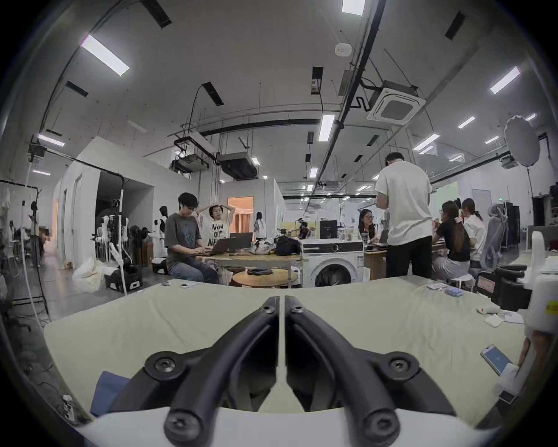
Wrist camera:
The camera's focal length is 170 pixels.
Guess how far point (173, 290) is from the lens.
34.7 in
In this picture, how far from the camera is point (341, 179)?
345.1 in
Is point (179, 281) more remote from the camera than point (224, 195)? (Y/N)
N
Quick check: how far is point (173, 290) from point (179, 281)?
9.1 in
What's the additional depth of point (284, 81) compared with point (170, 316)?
124.1 in
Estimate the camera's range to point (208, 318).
24.2 in
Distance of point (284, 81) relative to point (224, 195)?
190.2 in
